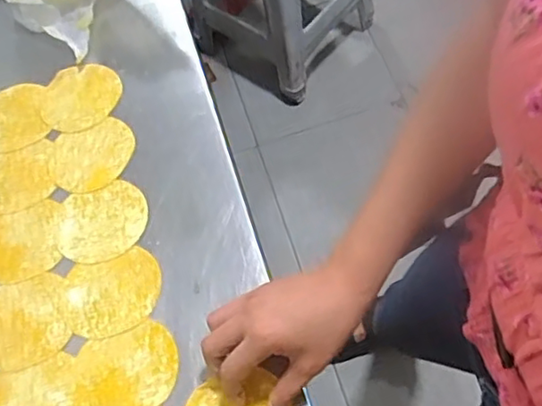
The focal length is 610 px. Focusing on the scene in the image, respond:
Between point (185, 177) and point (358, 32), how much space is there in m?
1.173

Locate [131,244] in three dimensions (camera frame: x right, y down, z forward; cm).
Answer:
(-12.2, 3.6, 55.5)

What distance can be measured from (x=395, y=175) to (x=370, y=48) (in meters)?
1.215

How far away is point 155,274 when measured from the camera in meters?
0.536

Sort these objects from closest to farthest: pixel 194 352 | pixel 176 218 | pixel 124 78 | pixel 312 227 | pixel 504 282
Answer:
pixel 504 282, pixel 194 352, pixel 176 218, pixel 124 78, pixel 312 227

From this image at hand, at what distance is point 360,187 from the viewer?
4.905ft

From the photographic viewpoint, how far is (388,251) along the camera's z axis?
1.414 feet

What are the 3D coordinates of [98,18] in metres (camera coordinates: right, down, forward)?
(-0.190, -0.206, 0.686)

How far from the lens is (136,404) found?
489 mm

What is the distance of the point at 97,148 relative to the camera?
23.91 inches

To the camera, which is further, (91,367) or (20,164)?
(20,164)

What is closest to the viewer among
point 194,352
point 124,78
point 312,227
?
point 194,352

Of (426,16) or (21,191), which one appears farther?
(426,16)

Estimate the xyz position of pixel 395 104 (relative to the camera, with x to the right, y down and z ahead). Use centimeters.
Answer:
(31.1, -24.6, 149.5)

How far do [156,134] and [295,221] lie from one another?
895mm

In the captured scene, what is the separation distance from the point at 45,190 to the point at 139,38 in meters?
0.202

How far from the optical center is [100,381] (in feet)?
1.647

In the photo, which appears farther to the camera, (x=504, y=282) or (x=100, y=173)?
(x=100, y=173)

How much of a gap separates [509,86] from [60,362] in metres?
0.422

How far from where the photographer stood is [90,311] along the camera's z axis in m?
0.529

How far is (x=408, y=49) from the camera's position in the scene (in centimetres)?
158.8

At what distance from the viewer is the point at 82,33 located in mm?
651

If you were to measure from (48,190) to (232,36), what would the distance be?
1.168 m
